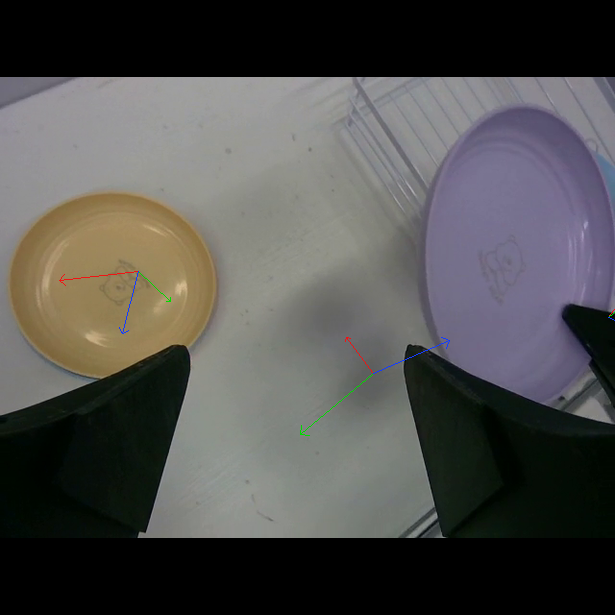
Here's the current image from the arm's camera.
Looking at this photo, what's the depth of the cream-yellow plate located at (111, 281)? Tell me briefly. Looks like 16.7 inches.
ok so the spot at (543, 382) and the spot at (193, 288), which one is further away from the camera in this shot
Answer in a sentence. The spot at (193, 288) is farther.
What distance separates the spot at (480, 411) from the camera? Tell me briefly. Around 3.3 inches.
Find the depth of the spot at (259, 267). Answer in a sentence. I'd say 18.5 inches.
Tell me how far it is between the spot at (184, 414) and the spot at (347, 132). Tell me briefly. Close to 16.5 inches.
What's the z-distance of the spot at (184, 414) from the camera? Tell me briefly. 17.3 inches or so.
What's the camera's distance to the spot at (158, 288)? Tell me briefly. Depth: 17.2 inches.
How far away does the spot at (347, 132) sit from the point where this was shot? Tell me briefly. 19.9 inches.
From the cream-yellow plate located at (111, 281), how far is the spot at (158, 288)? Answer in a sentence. They're about 2.0 inches apart.
